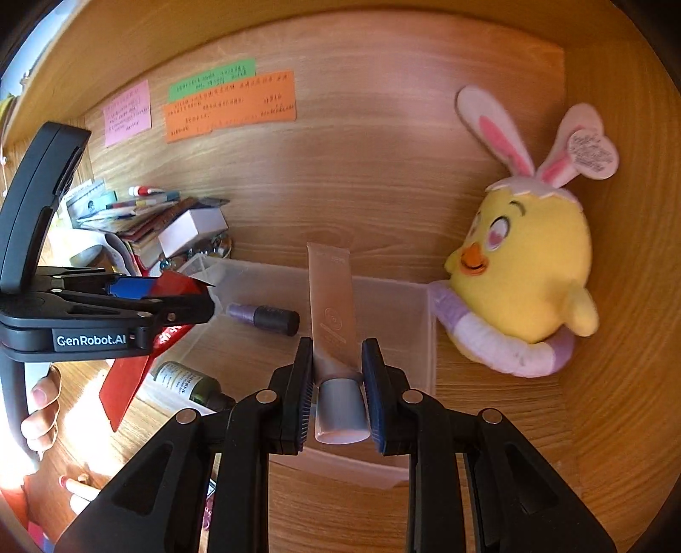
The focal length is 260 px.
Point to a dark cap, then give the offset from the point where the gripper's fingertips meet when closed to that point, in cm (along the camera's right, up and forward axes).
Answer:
[264,317], offset (-7.5, -0.1, 13.5)

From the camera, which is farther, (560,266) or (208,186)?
(208,186)

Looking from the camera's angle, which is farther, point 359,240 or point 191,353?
point 359,240

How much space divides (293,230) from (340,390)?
26.9 cm

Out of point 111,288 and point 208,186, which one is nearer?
point 111,288

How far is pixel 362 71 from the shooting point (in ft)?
0.692

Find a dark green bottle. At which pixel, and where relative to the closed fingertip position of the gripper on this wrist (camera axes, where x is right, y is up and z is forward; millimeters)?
(187, 383), offset (-118, -43, 43)

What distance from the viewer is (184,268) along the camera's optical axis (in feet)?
0.825

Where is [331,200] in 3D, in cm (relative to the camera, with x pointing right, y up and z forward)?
(-0.5, 9.8, 30.7)

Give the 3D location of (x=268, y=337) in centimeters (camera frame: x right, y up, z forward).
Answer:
(-7.2, -6.0, 27.4)

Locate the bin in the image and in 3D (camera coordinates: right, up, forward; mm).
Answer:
[430,340], at (66, -41, 172)

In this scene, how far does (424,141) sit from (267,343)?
274mm

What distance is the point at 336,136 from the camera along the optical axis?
261 millimetres

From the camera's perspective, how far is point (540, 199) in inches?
5.95

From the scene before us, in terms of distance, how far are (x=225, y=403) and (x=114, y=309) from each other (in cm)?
12.8

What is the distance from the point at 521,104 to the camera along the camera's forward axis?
18.2 cm

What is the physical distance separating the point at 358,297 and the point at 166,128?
36.0 centimetres

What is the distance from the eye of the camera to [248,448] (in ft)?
0.177

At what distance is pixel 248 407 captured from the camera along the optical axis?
70mm

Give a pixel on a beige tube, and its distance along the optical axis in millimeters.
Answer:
[332,306], 141 millimeters

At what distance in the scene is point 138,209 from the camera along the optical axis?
25.8cm
